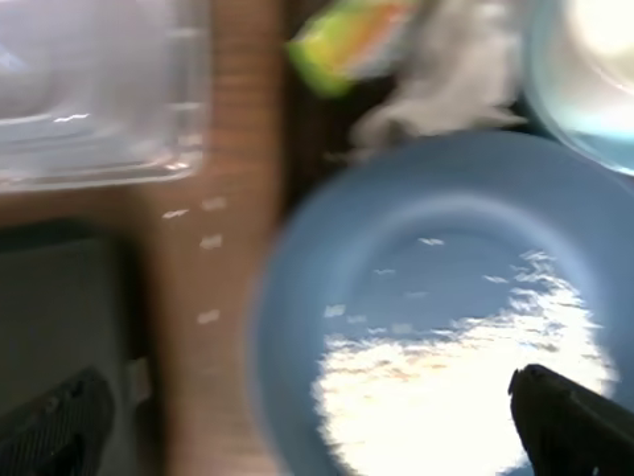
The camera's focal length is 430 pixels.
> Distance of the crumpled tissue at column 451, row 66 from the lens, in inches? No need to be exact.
8
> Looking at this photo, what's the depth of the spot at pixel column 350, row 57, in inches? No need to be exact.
9
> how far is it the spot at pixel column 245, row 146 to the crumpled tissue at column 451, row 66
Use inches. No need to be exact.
5
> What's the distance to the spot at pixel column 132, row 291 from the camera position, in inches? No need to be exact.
10
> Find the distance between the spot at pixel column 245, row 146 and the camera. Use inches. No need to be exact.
10
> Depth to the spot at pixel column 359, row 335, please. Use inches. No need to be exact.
9
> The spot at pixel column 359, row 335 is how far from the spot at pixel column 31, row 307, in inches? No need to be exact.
8
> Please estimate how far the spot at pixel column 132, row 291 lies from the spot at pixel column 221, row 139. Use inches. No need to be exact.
4
